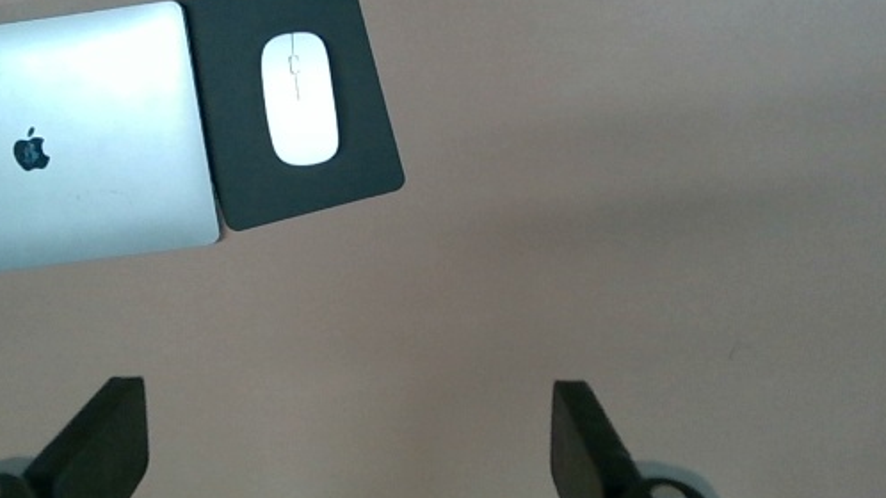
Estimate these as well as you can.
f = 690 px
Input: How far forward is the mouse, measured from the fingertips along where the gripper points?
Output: The mouse is 42.7 centimetres ahead.
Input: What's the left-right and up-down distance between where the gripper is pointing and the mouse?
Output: 7.4 centimetres to the left and 10.3 centimetres up, then it's aligned.
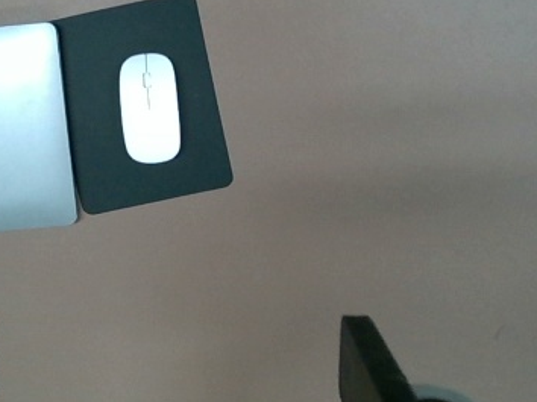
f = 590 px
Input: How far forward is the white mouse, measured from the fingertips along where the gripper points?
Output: The white mouse is 44.2 centimetres ahead.
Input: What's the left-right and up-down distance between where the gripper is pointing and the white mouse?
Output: 4.9 centimetres to the left and 6.5 centimetres up, then it's aligned.
